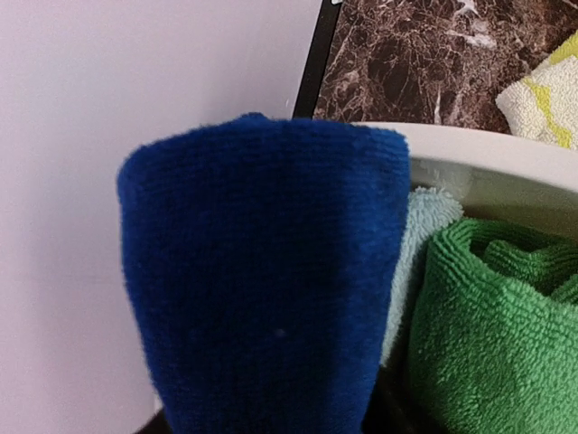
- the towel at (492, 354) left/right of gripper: right
